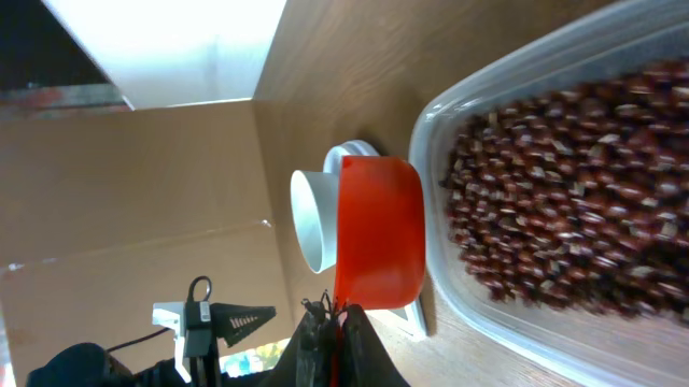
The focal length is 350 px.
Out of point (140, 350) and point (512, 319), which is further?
point (140, 350)

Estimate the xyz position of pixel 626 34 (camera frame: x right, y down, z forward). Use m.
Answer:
(0.080, -0.044, 0.097)

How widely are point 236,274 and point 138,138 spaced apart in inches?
20.71

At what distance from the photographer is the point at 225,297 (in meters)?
1.136

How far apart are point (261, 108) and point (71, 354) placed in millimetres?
843

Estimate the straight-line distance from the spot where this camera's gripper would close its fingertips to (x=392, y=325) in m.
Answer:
0.340

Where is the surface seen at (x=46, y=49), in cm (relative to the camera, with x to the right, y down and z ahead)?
(-101.7, -49.3, 119.5)

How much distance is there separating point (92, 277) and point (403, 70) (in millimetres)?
1091

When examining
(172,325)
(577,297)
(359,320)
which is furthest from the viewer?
(172,325)

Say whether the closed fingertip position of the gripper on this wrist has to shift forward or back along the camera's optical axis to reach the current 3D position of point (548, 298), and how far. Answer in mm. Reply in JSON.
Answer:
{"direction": "forward", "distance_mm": 57}

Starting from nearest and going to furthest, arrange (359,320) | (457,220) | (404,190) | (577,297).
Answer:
(359,320)
(404,190)
(577,297)
(457,220)

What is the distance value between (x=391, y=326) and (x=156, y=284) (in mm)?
889

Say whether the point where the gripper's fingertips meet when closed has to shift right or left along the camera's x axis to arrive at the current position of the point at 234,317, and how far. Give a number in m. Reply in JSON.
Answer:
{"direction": "left", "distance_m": 0.136}

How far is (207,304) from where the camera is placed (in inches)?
14.44

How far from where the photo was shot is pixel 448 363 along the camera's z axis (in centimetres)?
33.7

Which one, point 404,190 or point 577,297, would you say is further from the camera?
point 577,297

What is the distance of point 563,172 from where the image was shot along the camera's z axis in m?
0.143

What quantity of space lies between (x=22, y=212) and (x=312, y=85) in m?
0.942

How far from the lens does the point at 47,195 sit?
97.5 centimetres

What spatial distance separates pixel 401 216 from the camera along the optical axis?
119 mm

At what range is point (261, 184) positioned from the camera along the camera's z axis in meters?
1.188

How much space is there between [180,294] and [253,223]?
0.312 m

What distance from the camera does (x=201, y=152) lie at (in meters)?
1.127

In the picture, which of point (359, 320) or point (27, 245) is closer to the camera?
point (359, 320)

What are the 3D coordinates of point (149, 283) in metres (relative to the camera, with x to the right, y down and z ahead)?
(-0.585, 0.276, 1.055)

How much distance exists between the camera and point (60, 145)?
3.269 feet

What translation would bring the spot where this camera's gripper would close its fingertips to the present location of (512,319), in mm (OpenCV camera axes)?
(79, 24, 65)
